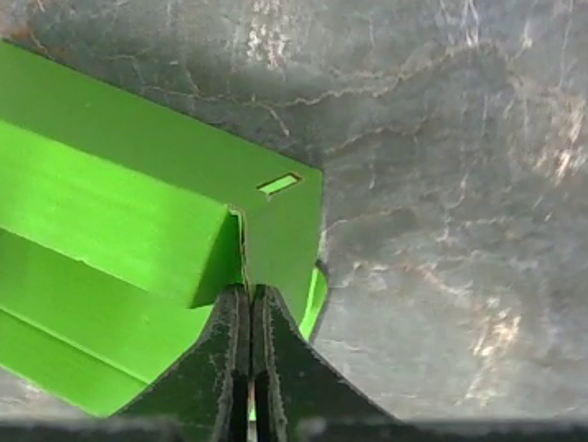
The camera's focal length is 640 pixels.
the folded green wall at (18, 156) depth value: 14.1 cm
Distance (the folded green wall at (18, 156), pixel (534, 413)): 17.6 cm
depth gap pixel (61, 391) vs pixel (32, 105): 7.2 cm
